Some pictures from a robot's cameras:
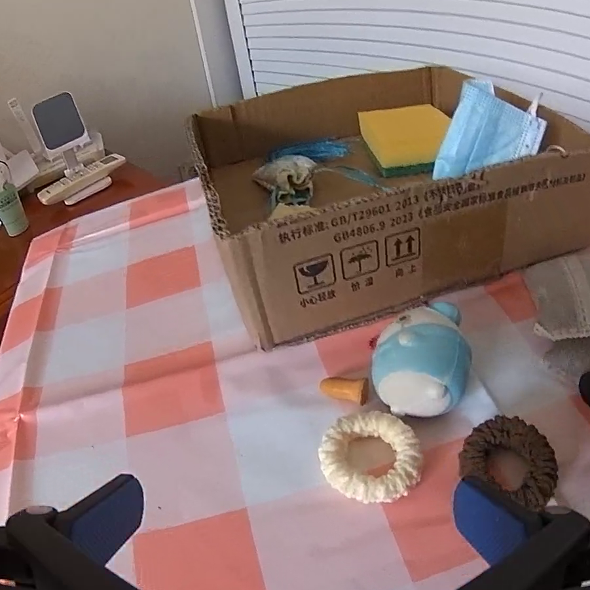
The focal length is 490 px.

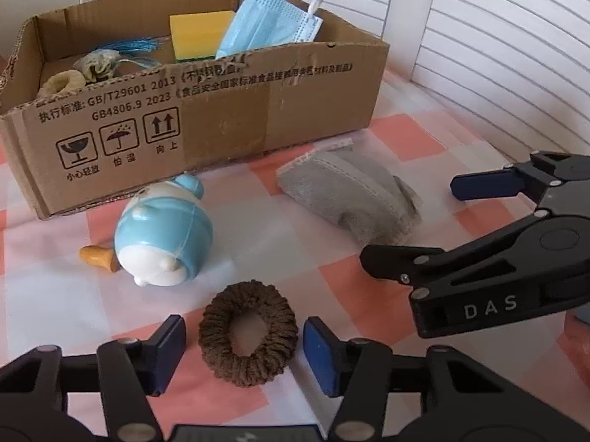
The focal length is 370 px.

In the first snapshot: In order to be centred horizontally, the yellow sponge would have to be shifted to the left.
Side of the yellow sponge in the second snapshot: left.
